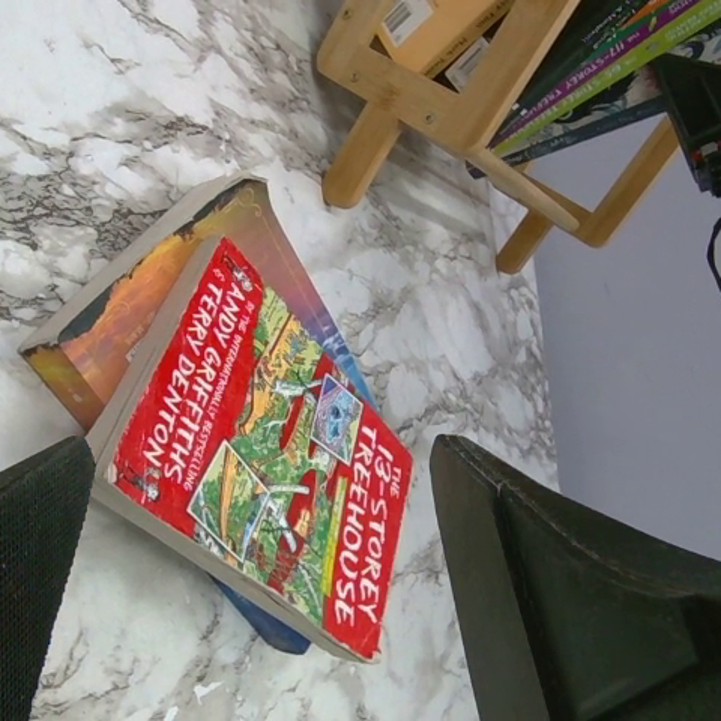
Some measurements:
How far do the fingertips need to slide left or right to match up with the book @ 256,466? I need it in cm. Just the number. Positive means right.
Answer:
-0.8
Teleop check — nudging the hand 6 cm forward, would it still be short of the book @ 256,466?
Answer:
Yes
